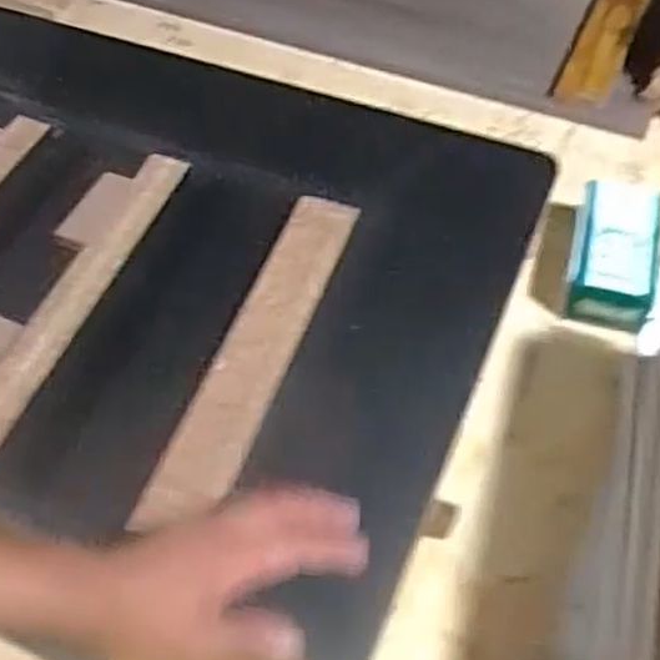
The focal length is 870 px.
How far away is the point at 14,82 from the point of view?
854 mm

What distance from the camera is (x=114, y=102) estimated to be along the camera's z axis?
838mm

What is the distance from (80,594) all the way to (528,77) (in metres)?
0.636

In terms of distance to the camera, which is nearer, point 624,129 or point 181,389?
point 181,389

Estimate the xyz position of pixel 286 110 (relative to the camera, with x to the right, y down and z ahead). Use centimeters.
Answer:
(-4.2, -21.2, 81.9)

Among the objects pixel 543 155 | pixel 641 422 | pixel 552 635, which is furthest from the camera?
pixel 543 155

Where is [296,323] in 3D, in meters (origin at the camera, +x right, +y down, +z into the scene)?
(-0.026, -0.005, 0.655)

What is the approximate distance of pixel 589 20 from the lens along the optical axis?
2.839ft

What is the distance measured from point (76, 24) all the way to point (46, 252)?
13.88 inches

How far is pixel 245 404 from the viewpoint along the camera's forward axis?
2.025ft

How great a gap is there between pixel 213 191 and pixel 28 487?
0.297 m

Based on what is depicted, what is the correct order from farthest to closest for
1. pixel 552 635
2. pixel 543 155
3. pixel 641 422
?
pixel 543 155, pixel 641 422, pixel 552 635

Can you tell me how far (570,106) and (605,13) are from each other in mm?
120

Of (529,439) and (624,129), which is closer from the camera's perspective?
(529,439)

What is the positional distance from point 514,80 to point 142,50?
0.381 meters

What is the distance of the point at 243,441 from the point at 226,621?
16.1cm

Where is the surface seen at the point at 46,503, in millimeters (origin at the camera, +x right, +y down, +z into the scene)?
(-192, 117, 590)

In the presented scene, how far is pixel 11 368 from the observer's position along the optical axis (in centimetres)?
63.6

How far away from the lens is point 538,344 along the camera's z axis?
68.0 cm

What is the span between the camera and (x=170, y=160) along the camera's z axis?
2.475ft

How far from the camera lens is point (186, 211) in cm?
73.2

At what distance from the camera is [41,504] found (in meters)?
0.589

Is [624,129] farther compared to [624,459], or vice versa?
[624,129]
